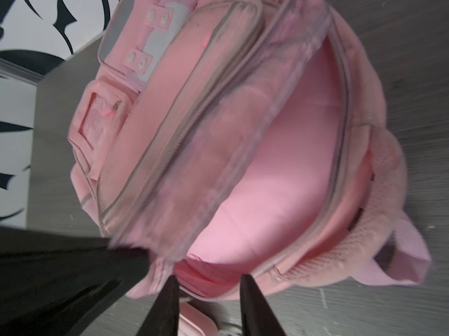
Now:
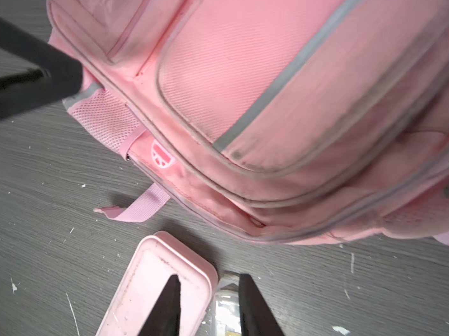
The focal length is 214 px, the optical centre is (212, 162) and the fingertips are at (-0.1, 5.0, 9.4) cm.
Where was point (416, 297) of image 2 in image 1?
[391, 325]
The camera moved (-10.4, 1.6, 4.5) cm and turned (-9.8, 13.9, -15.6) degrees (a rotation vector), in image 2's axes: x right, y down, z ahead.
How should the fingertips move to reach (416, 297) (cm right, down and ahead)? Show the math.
Match in image 1: (391, 325)
Lens distortion: small
Without the rotation = (391, 325) rotated by (9.8, -13.9, 15.6) degrees = (271, 284)
Disparity in x = 271 - 416 = -145 px
Pixels from centre = 271 - 212 = 59 px
Depth = (focal length * move right - pixels from centre * move ahead) / disparity = (214 * (-10.4) - 59 * 4.5) / (-145) = (-2225.6 - 265.5) / (-145) = -2491.1 / (-145) = 17.2 cm
Right of the camera ≈ 16.5 cm
Down from the camera ≈ 10.2 cm
Offset = (right, down, depth) - fingertips = (16.5, 10.2, 17.2) - (-0.1, 5.0, 9.4) = (16.6, 5.2, 7.8) cm
Between the fingers? no
